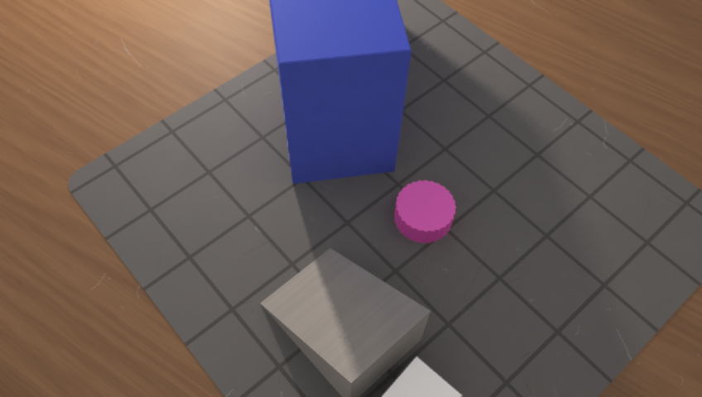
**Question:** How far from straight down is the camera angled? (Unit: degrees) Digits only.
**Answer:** 32

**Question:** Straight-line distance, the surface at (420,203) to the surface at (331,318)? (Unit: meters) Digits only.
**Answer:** 0.12

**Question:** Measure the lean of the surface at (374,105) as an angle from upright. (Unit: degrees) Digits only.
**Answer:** 0

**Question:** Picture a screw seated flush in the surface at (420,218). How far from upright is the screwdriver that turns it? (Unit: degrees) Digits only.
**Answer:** 0

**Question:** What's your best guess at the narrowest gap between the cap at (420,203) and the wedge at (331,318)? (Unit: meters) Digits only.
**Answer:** 0.05

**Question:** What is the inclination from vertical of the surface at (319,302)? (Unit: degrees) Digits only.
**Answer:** 60

